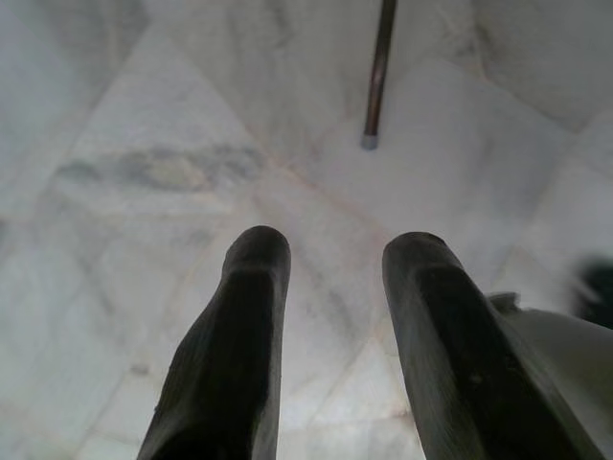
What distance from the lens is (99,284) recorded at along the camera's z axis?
64.2 cm

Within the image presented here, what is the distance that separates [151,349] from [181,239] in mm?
186

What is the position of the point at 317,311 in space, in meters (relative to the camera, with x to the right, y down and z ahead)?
(0.014, 0.128, 0.598)

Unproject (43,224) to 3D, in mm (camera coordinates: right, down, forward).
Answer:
(-446, -6, 655)

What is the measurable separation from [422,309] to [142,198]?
0.637 m

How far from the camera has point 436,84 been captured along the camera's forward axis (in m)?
0.578

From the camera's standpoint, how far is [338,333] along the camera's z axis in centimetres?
59.3

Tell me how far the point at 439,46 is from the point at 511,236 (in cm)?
30.1

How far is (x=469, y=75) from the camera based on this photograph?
1.883 feet

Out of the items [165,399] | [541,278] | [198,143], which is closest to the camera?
[165,399]

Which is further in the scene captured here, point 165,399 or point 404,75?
point 404,75

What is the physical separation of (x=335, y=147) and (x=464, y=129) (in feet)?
0.625

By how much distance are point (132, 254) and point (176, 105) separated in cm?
25.2

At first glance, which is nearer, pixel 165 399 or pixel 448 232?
pixel 165 399

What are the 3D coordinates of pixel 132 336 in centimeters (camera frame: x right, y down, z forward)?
(-28.6, 17.7, 63.4)

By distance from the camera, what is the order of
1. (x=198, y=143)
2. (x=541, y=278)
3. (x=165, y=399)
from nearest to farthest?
(x=165, y=399) < (x=541, y=278) < (x=198, y=143)

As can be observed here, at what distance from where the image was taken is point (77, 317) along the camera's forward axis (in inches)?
25.44

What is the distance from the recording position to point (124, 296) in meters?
0.636

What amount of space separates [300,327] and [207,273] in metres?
0.169

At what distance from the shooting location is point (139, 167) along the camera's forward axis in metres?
0.635

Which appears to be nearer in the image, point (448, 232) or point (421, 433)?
point (421, 433)

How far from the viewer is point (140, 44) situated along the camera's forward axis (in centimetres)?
64.0

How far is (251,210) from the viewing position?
611 mm
